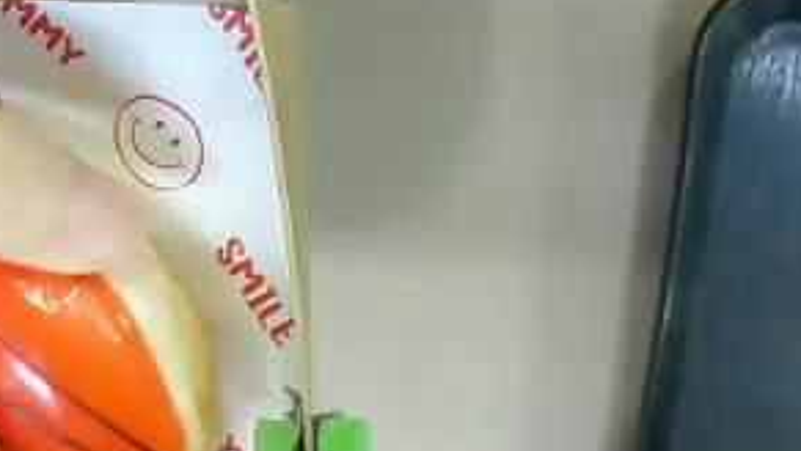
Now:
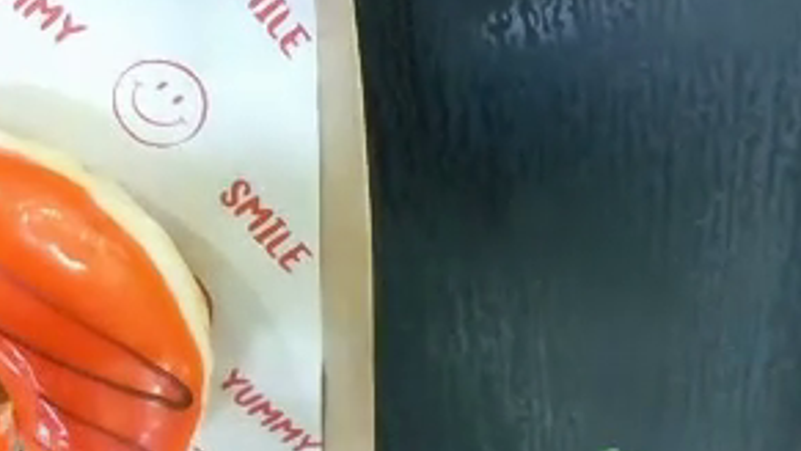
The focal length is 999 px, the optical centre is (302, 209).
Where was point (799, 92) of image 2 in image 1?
out of view
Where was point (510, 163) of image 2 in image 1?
out of view
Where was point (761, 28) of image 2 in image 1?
out of view
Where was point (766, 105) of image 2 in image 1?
out of view
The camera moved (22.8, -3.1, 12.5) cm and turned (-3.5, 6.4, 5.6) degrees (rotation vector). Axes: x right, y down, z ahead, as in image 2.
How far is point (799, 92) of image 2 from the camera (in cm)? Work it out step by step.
In image 1: out of view, so can't triangulate
Estimated depth ≈ 18.0 cm
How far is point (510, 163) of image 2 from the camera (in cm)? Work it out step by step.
In image 1: out of view, so can't triangulate
Estimated depth ≈ 18.9 cm
